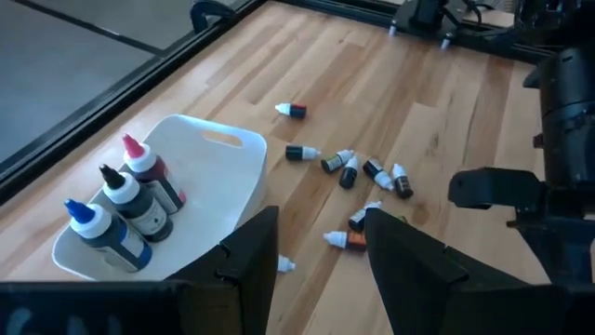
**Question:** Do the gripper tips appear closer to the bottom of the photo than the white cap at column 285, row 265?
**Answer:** no

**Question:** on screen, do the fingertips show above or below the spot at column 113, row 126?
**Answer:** below

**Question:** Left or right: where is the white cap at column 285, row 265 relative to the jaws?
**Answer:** left

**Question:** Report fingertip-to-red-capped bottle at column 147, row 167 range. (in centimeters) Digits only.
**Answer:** 25.7

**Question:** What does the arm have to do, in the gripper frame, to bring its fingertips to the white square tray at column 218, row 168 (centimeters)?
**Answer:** left 12.2, down 8.2, forward 28.6

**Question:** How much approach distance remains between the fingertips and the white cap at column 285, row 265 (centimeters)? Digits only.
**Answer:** 17.5

